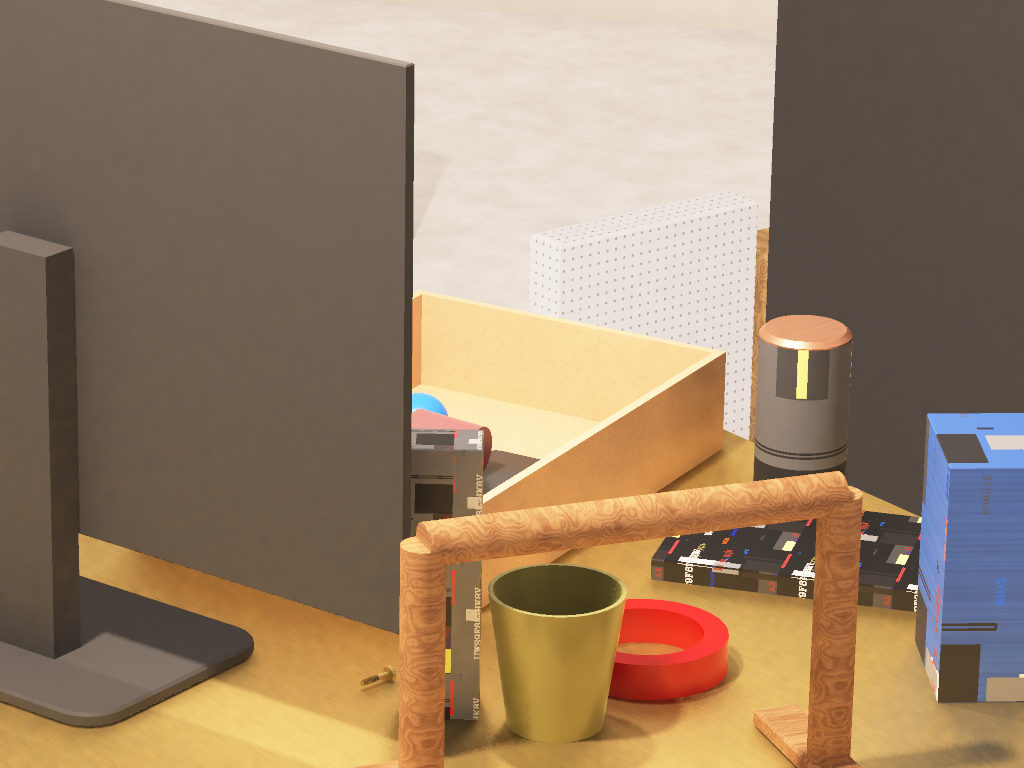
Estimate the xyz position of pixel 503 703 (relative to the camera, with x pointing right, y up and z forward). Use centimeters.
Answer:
(-0.5, -20.2, 270.4)

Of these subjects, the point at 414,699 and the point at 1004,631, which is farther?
the point at 1004,631

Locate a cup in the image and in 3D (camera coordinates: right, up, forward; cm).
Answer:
(556, 647), at (2.7, -16.1, 261.7)

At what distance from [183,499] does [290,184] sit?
23.8 cm

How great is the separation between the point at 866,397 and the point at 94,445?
1055 millimetres

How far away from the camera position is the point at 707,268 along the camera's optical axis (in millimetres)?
4714

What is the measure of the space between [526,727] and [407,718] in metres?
0.178

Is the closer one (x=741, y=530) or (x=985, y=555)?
(x=985, y=555)

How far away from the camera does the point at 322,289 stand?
254.4 cm

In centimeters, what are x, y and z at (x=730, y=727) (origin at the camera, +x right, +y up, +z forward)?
(13.6, -21.4, 267.5)

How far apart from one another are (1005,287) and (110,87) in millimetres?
1046

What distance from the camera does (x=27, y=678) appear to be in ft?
8.870

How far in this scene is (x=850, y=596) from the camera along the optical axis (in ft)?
8.399

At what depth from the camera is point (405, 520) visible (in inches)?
100.68

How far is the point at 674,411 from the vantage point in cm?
305.2

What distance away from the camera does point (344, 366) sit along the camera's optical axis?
2.550 m

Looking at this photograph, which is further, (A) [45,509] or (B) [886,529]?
(B) [886,529]

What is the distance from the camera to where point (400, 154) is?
2.479m
